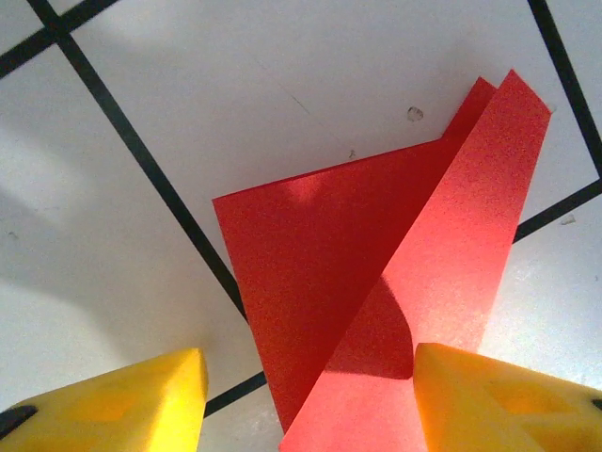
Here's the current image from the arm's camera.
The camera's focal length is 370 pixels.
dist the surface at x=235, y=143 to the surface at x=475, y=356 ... 0.07 meters.
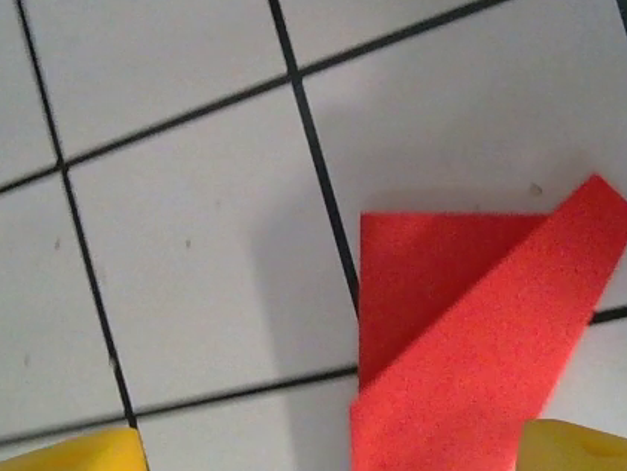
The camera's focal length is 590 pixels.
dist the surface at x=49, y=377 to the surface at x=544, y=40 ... 0.22 meters.
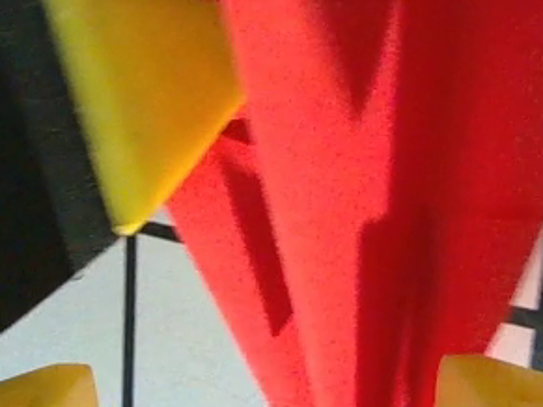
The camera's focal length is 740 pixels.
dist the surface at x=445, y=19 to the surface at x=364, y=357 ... 0.06 meters.
